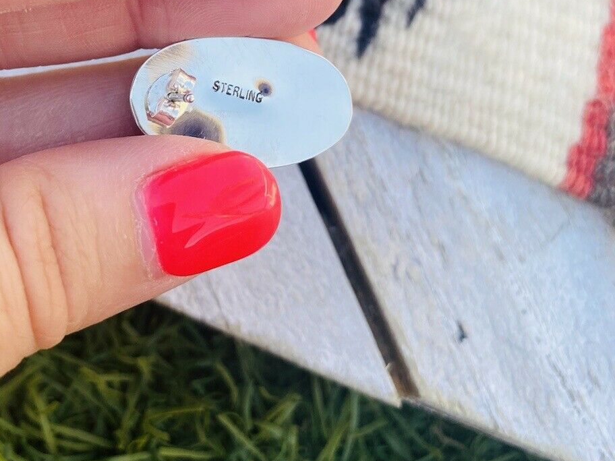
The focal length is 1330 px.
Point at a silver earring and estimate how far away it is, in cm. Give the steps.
Position in the image: (244, 96)
Endpoints: (132, 83), (350, 111)
Size in pixels = sqrt((350 - 132)**2 + (111 - 83)**2) = 220 px
Actual size ~ 2.4 cm
Distance from the camera = focal length * actual size / size in pixels = 1330 * 2.4 / 220 = 14.5 cm
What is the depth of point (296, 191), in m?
0.169
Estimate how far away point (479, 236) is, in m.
0.168
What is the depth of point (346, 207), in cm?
16.9
